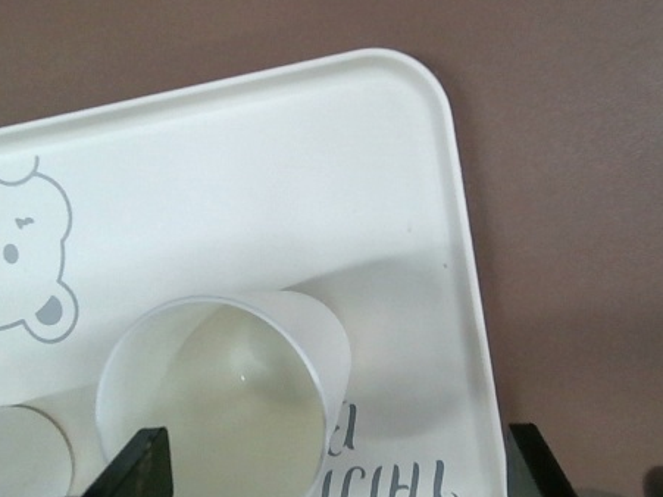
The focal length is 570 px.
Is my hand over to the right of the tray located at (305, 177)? yep
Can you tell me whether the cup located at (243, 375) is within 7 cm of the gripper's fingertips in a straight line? nope
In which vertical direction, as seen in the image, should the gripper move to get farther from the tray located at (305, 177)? down
